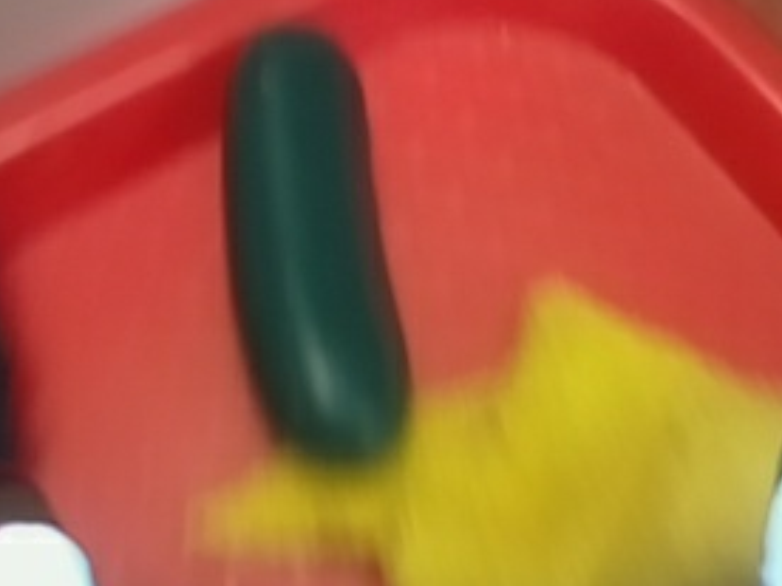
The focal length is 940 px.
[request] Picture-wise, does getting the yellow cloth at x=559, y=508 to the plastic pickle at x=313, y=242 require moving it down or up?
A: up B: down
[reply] A
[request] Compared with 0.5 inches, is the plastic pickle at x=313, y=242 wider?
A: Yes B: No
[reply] A
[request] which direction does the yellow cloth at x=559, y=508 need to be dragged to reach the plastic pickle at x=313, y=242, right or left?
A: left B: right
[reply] A
